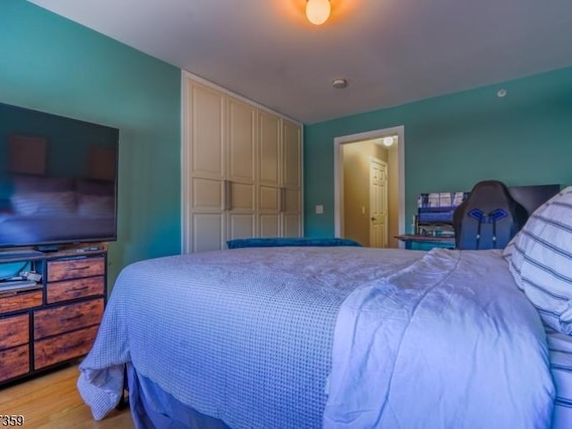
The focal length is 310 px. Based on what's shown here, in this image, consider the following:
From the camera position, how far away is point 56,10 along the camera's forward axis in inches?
90.4

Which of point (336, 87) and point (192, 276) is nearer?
point (192, 276)

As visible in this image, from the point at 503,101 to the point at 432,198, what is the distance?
1.31m

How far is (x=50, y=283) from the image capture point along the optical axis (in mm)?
2013

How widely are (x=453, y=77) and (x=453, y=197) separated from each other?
1.30 m

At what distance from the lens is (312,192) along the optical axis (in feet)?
16.4

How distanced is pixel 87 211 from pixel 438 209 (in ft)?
11.2

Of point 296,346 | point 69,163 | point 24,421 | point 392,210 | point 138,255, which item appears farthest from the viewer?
point 392,210

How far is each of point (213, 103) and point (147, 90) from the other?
31.0 inches

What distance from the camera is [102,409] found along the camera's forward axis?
1.50 metres

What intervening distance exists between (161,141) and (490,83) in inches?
142

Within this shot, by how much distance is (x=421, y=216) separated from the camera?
3620 millimetres

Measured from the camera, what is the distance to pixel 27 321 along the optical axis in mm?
1903

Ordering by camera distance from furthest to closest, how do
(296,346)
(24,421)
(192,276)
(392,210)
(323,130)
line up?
(392,210) > (323,130) > (24,421) > (192,276) > (296,346)

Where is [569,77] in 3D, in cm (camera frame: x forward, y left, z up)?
(305, -286, 138)

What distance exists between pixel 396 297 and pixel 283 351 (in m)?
0.32

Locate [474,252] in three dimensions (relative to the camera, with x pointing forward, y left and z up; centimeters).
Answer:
(164, -102, -20)

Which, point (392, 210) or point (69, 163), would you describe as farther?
point (392, 210)

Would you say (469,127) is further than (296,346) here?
Yes

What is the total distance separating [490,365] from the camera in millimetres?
565

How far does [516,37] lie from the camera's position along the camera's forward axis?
256cm

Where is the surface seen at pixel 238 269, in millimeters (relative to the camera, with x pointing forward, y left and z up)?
(1220, 187, -216)

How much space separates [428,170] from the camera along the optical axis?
3.93m
